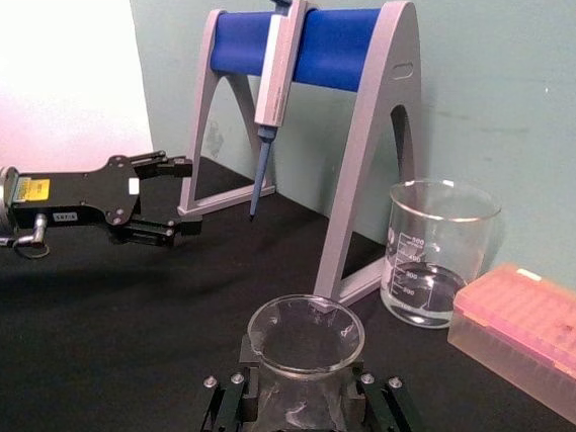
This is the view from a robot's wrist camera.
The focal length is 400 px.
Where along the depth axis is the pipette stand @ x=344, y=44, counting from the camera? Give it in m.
Its depth is about 0.354 metres.

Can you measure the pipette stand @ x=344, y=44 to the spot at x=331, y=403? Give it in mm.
About 308 millimetres.

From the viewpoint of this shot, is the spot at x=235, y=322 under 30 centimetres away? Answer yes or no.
No

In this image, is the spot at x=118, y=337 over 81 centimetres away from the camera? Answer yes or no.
No

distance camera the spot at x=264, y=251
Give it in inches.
The depth is 19.4 inches.

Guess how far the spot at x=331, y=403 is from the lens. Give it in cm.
Roughly 14.0 centimetres.

